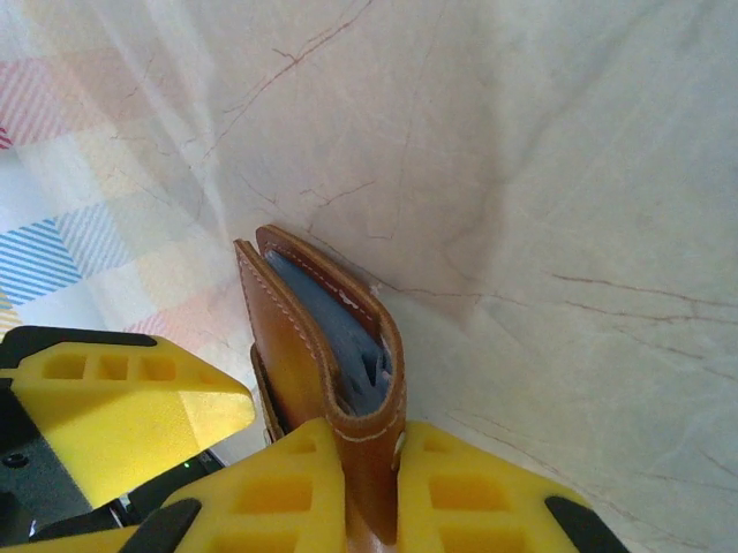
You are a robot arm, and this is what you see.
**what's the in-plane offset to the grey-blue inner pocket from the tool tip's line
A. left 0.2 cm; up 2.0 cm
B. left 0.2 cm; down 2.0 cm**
A.

